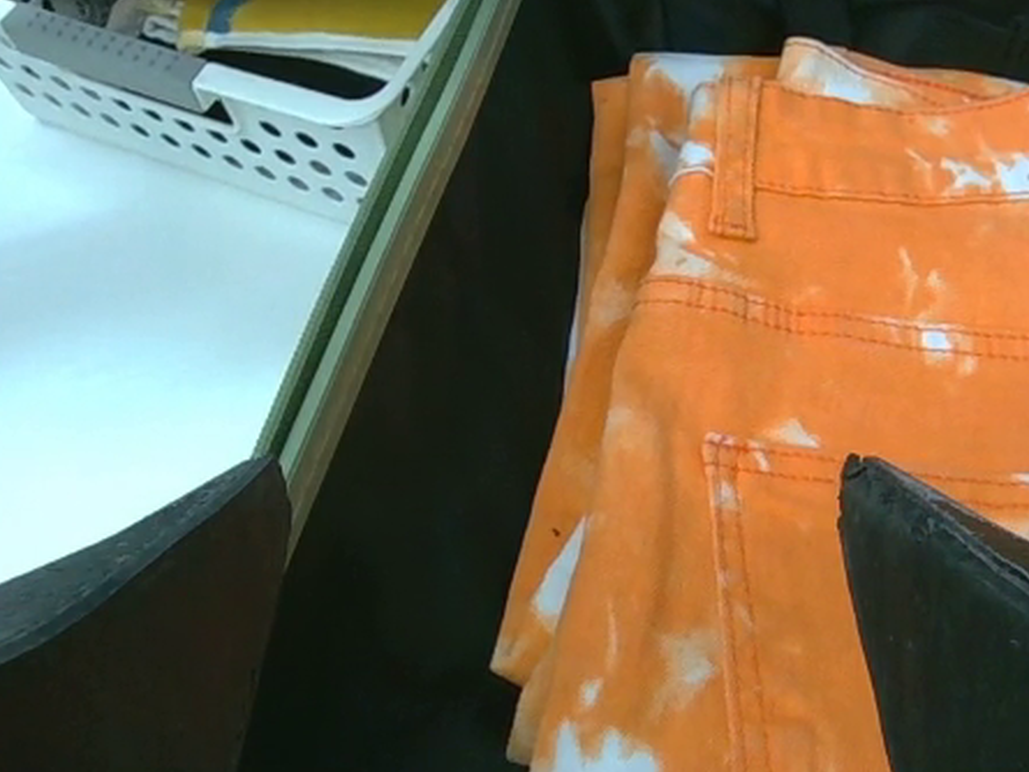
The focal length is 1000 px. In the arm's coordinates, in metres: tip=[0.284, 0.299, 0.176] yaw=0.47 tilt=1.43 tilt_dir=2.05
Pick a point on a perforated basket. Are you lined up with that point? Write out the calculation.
Perforated basket: at (292, 142)
Where the gripper would land, going straight down: (575, 663)
Gap right in the picture ≈ -0.097 m
Gap up in the picture ≈ 0.180 m
Picture right, in the arm's axes = (cos(yaw), sin(yaw)) = (cos(0.47), sin(0.47)) = (0.892, 0.453)
Picture up, in the arm's axes = (-sin(yaw), cos(yaw)) = (-0.453, 0.892)
Move = gap right × picture right + gap up × picture up = -0.097 × (0.892, 0.453) + 0.180 × (-0.453, 0.892) = (-0.168, 0.117) m
Goal = tip + move = (0.284, 0.299) + (-0.168, 0.117) = (0.116, 0.416) m
Length of the move = √((-0.168)² + 0.117²) = 0.205 m
Lined up (within 0.02 m)? 0.205 ≥ 0.02, so no
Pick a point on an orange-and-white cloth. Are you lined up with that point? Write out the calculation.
Orange-and-white cloth: at (919, 273)
Where the gripper would land, going straight down: (575, 663)
Gap right in the picture ≈ 0.104 m
Gap up in the picture ≈ 0.116 m
Picture right, in the arm's axes = (cos(yaw), sin(yaw)) = (cos(0.47), sin(0.47)) = (0.892, 0.453)
Picture up, in the arm's axes = (-sin(yaw), cos(yaw)) = (-0.453, 0.892)
Move = gap right × picture right + gap up × picture up = 0.104 × (0.892, 0.453) + 0.116 × (-0.453, 0.892) = (0.040, 0.151) m
Goal = tip + move = (0.284, 0.299) + (0.040, 0.151) = (0.324, 0.450) m
Length of the move = √(0.040² + 0.151²) = 0.156 m
Lined up (within 0.02 m)? 0.156 ≥ 0.02, so no
